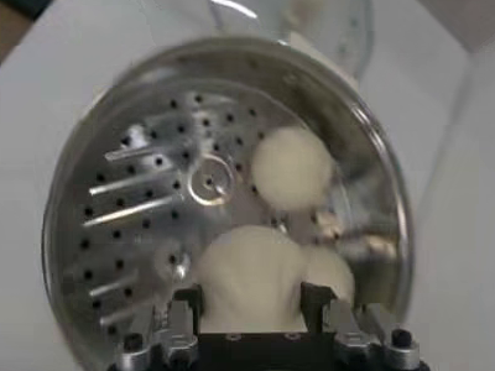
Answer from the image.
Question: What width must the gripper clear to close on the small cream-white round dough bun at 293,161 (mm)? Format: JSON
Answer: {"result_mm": 70}

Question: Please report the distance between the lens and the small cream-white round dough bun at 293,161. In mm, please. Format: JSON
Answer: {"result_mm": 344}

